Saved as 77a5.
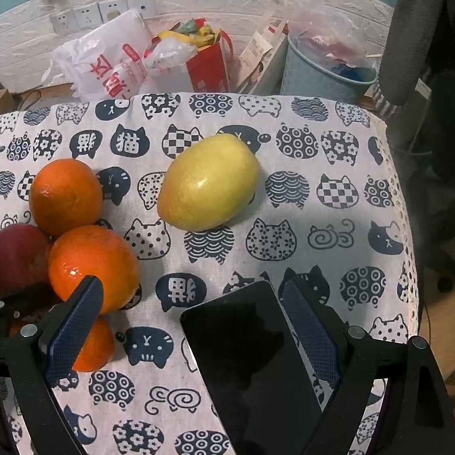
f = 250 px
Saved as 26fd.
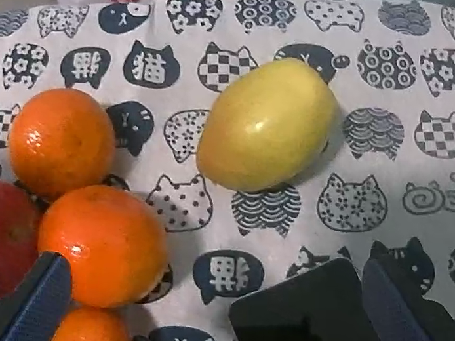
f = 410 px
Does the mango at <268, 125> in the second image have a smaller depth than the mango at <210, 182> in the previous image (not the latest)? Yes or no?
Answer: no
